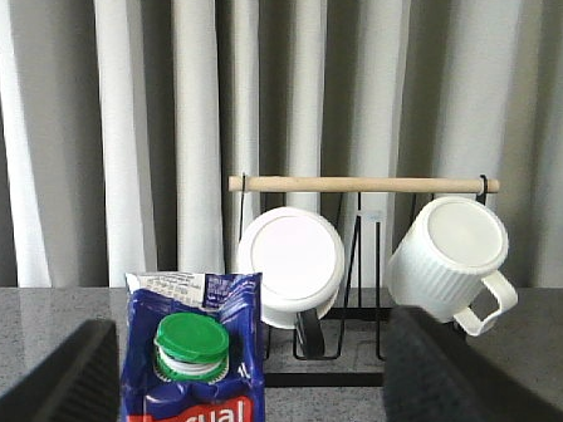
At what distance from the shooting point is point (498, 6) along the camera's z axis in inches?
25.15

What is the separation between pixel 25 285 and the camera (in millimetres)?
722

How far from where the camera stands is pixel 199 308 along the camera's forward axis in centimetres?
27.6

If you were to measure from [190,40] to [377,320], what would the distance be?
34.9 centimetres

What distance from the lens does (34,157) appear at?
663mm

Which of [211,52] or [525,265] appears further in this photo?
[525,265]

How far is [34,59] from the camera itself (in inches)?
25.27

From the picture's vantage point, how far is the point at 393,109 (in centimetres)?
66.7

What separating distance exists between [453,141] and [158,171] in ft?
1.095

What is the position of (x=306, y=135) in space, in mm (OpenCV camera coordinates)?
(27, -83, 674)

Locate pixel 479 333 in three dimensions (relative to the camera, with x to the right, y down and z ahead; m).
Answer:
(0.168, 0.104, 0.537)

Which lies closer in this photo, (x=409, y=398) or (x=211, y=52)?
(x=409, y=398)

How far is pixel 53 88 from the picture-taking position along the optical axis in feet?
2.172

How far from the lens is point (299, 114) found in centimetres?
66.9

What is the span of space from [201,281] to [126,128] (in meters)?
0.408

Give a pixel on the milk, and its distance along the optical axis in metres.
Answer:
[194,406], 0.244 metres

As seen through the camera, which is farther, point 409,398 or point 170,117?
point 170,117

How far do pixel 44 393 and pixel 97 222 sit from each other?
0.676m
